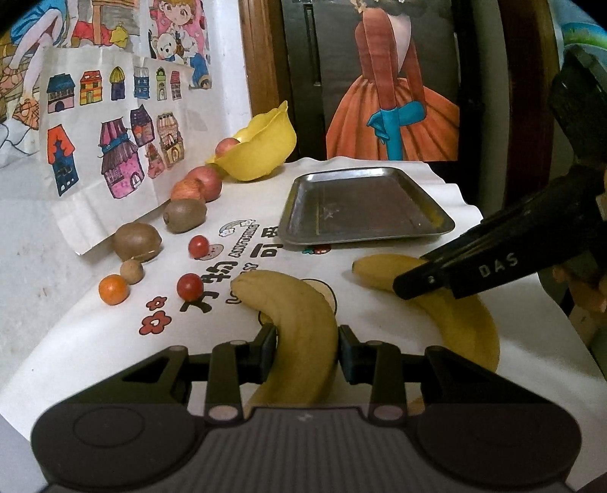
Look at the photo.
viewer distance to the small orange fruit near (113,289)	228 mm.
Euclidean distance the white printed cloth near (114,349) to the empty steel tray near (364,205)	358 mm.
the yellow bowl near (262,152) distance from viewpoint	515 mm.
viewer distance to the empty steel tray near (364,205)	397 mm.
